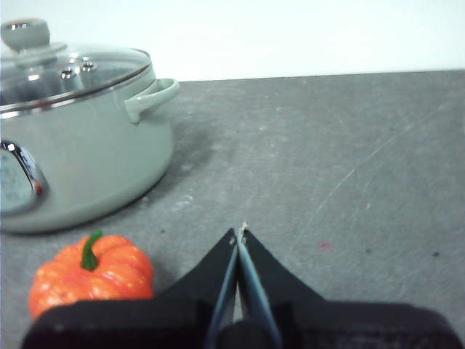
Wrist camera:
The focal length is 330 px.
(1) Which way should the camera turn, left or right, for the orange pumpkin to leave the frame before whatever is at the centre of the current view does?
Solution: right
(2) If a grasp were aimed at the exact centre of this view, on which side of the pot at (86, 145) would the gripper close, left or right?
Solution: right
